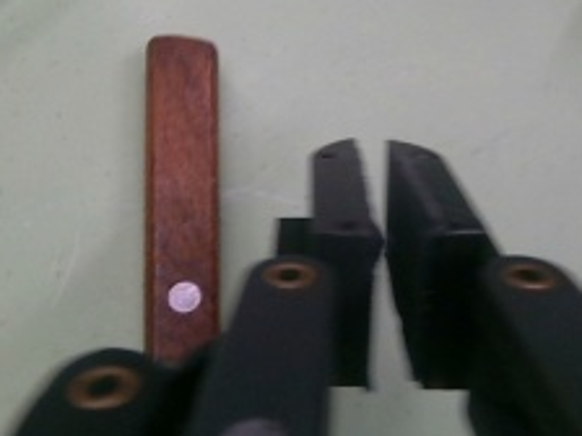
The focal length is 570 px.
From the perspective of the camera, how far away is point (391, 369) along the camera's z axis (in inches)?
4.72

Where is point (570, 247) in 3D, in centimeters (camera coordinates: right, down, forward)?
(7.3, 0.8, 14.5)

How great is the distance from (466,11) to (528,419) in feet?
0.468

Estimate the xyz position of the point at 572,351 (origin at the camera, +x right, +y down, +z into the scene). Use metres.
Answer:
(0.029, 0.014, 0.057)

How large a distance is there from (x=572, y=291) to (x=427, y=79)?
10.2cm

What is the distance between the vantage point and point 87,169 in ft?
0.406

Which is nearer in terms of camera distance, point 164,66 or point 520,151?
point 164,66

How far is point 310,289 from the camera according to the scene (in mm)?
68

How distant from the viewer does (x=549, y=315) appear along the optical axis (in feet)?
0.207

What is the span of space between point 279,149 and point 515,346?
86 mm

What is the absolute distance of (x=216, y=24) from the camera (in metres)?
0.146

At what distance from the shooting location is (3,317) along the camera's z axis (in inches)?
4.30

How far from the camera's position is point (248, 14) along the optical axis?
5.92 inches

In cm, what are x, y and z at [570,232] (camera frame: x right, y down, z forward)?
(7.4, 0.4, 14.7)

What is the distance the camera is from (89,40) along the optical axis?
13.6cm

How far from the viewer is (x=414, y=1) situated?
16.7cm

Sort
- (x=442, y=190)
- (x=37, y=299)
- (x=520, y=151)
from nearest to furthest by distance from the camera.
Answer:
(x=442, y=190), (x=37, y=299), (x=520, y=151)

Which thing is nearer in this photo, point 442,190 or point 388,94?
point 442,190

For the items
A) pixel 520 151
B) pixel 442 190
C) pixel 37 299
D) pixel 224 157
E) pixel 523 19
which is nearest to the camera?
pixel 442 190

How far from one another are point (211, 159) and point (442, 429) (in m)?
0.075

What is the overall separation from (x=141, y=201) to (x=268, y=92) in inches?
1.69

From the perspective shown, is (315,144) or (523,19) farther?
(523,19)

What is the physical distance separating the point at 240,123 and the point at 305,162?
0.72 inches
